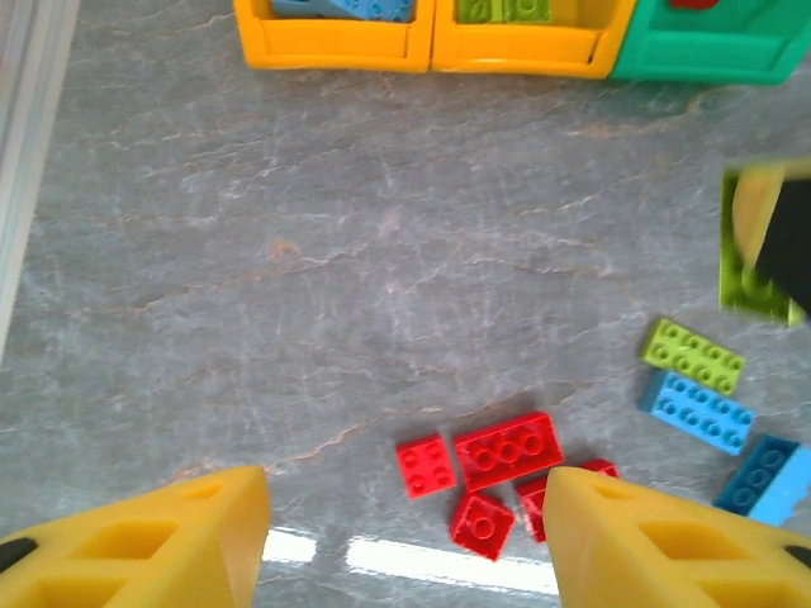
Depth-wise, along the approach, the lime green brick at <677, 348> lies in front of the fingers by twenty-two centimetres.
Compared with the fingertips, the lime green brick at <677, 348> sits off to the side by eighteen centimetres to the right.
Along where the gripper points, the separation between its tips and the blue brick at <674, 399> is twenty centimetres.
